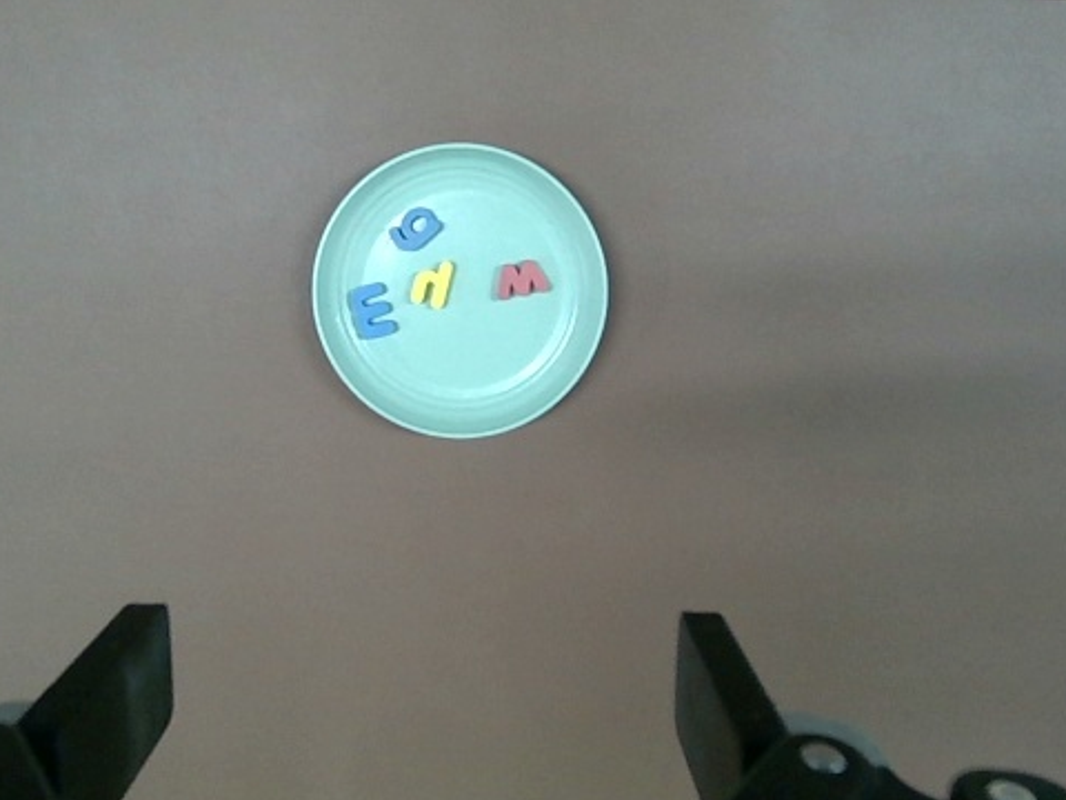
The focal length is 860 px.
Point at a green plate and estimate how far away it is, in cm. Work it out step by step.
Position in the image: (465, 230)
Endpoints: (314, 290), (607, 290)
Span in pixels = 607 − 314 = 293 px
Physical span ≈ 20.0 cm
Depth = focal length × physical span / span in pixels = 860 × 20.0 / 293 = 58.7 cm
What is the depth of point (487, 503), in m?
0.632
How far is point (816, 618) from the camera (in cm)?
64.4
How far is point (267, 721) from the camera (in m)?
0.656
